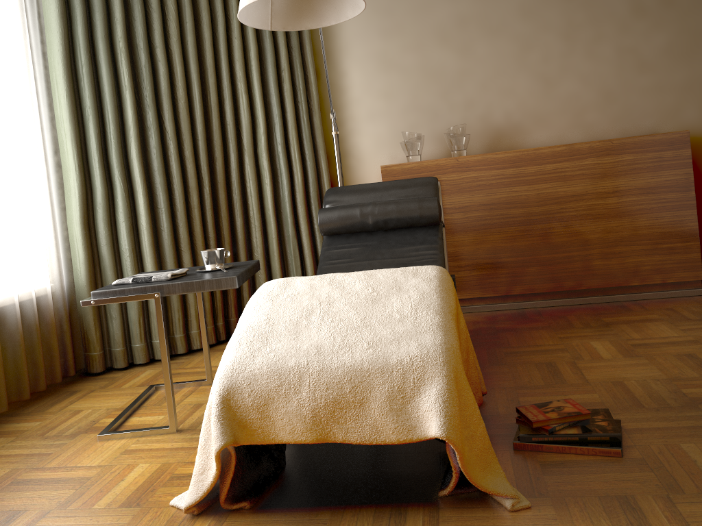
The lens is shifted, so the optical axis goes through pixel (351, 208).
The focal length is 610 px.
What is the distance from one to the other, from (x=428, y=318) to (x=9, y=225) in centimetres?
200

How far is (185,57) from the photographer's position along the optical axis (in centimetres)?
333

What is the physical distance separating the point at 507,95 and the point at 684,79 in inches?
40.8

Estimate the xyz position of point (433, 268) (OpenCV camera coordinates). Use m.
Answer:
(0.25, 0.18, 1.84)

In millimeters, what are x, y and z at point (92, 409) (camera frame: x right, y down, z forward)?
(-1051, 818, 2466)

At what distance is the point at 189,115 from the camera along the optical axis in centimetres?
330

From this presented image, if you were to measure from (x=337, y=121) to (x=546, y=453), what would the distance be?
2.72m

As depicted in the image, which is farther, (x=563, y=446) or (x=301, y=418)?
(x=563, y=446)

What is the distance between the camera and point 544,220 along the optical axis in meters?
3.38

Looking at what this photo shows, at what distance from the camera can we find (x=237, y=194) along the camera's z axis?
3.49 metres

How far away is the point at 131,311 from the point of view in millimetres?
3046

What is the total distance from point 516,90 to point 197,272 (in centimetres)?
240

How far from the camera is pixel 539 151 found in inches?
133

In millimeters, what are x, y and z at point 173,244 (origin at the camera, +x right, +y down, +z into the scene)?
(-929, 190, 3173)

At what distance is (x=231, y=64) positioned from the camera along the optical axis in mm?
3517

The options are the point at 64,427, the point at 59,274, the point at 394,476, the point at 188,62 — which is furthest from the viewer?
the point at 188,62

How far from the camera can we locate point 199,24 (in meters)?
3.39

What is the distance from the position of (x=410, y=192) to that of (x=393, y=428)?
1631 millimetres

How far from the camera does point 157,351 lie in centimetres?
309

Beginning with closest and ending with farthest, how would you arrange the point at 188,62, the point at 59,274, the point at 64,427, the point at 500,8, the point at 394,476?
the point at 394,476 → the point at 64,427 → the point at 59,274 → the point at 188,62 → the point at 500,8

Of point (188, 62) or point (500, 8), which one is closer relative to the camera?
point (188, 62)

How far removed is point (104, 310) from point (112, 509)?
5.27ft

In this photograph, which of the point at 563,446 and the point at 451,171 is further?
the point at 451,171
